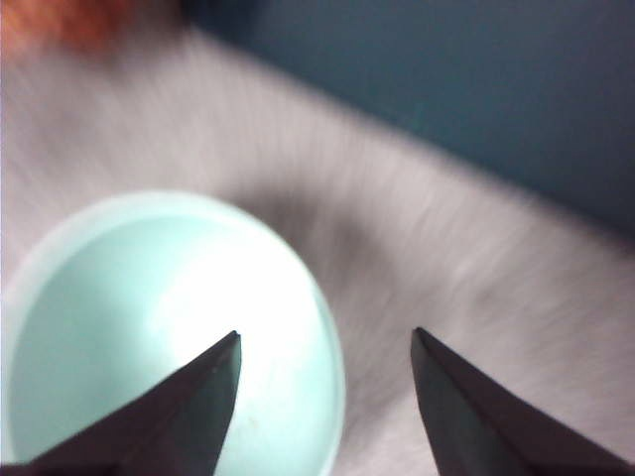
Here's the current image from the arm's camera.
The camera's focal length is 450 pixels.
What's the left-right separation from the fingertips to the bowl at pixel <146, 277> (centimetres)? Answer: For the bowl at pixel <146, 277>: 7.4 centimetres to the left.
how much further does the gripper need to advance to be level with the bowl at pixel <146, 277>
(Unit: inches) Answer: Roughly 2.4 inches.
